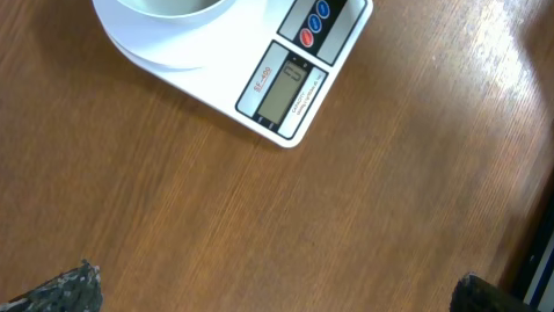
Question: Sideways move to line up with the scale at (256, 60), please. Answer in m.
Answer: left by 0.021

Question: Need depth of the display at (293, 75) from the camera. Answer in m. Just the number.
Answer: 0.319

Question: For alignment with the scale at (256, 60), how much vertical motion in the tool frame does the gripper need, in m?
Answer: up by 0.008

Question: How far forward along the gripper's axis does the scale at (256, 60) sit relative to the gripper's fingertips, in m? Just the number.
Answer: 0.248

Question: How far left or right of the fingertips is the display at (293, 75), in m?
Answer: right by 0.010

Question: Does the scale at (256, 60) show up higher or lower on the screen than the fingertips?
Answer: higher

